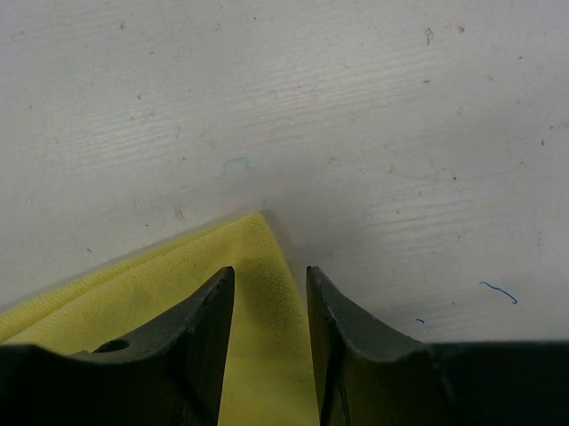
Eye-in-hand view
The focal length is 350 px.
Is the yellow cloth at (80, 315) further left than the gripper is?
yes

